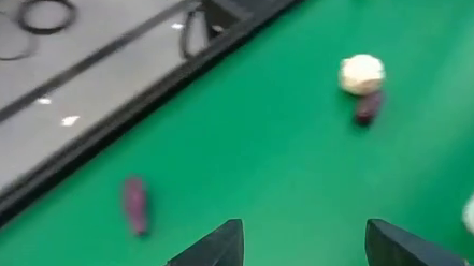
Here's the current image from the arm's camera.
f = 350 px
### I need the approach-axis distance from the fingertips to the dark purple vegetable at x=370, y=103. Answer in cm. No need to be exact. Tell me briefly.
Around 30 cm to go.

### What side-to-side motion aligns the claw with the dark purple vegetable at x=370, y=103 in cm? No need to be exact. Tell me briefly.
Around 10 cm to the right.

